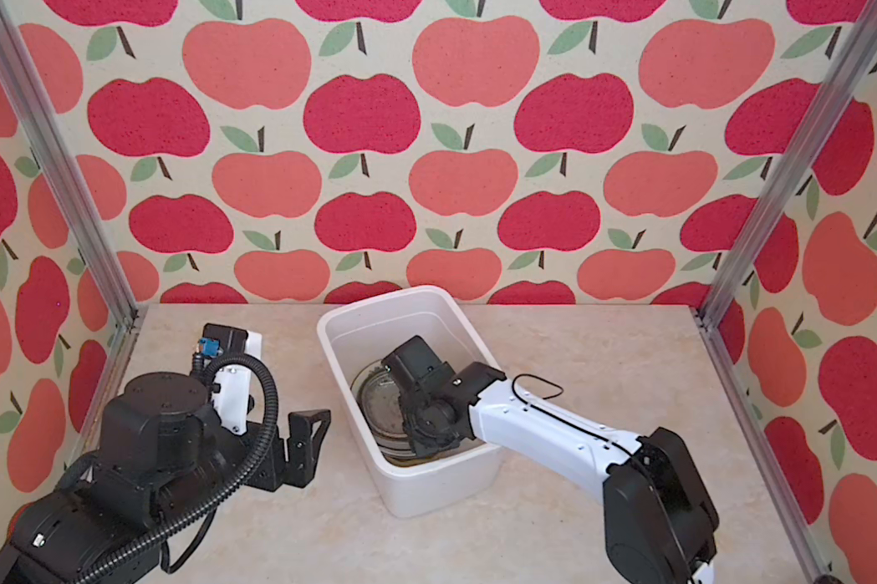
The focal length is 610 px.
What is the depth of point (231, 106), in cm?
95.5
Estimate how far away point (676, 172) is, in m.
1.039
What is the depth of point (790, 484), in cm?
103.6
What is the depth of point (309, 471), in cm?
55.0
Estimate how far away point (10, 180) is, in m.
0.914
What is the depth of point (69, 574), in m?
0.389
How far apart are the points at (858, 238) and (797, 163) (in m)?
0.181
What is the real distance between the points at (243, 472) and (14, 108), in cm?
82.0
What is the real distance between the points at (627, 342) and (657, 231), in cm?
21.6
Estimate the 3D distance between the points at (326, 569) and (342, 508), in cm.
9.9
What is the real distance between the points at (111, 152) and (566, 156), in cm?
75.6
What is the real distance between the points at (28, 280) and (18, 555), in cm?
67.5
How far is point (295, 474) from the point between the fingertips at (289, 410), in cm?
9.9
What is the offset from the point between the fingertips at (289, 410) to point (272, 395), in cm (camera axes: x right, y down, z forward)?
1.9, -2.4, -19.4
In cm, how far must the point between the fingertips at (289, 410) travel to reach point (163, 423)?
22.2
